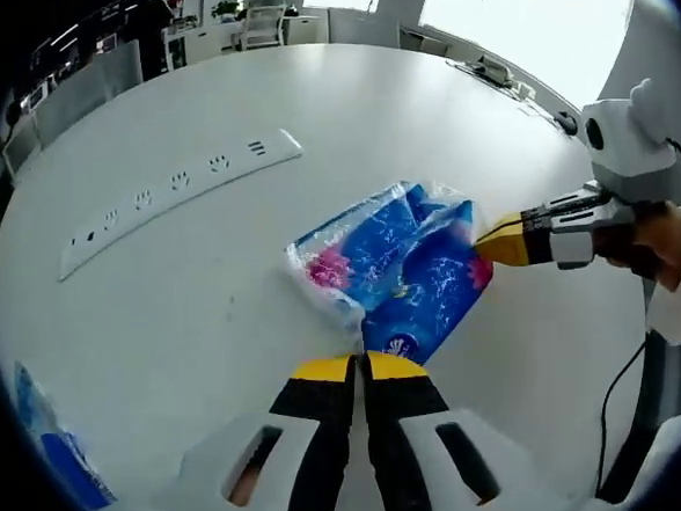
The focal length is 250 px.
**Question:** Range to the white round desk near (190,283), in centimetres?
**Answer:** Its depth is about 14cm.

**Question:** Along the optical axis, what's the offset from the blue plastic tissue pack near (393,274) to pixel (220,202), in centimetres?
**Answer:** Just about 3cm.

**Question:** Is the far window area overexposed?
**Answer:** Yes, it's blown out to white.

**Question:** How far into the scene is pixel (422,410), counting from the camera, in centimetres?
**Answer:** Around 6cm.

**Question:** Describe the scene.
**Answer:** Grippers with yellow tips are handling a crumpled blue plastic packet with pink flowers on a white table. A white power strip lies on the table, and another blue item is at the lower left edge. Office furniture and bright windows are in the background.

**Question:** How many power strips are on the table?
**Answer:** One.

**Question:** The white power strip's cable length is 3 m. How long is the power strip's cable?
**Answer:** The power strip's cable is 3 m long.

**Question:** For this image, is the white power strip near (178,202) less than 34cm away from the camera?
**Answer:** Yes

